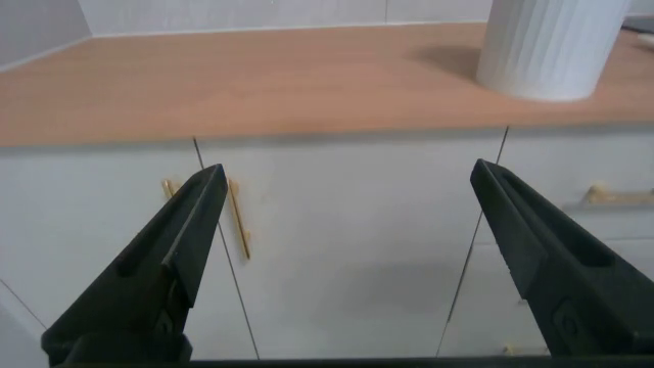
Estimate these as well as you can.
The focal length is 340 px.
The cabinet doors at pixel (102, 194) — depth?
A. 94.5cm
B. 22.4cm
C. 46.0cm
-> C
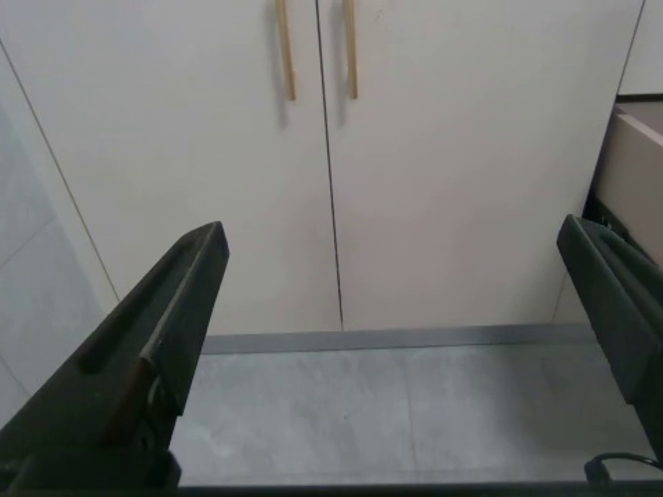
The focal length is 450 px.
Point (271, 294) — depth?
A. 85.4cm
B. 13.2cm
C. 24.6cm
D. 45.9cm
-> A
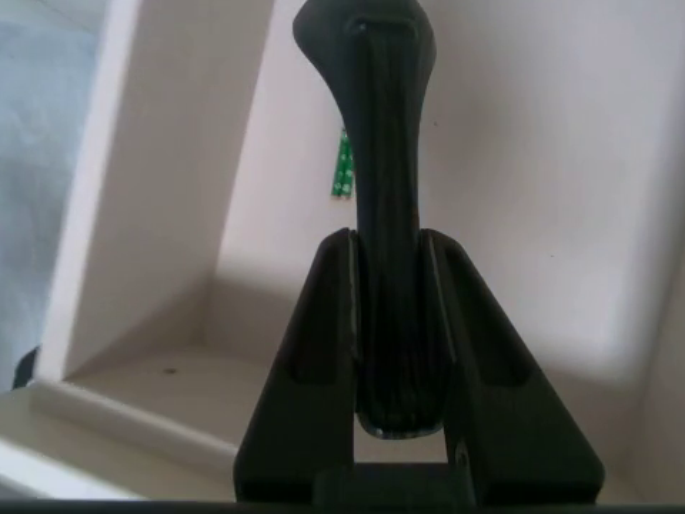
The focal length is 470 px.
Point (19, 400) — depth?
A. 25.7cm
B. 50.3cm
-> A
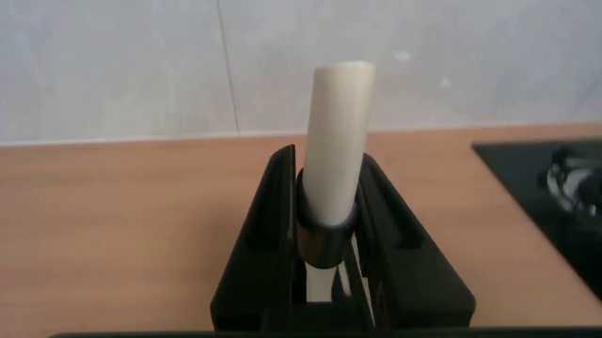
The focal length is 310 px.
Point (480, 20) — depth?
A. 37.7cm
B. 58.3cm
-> B
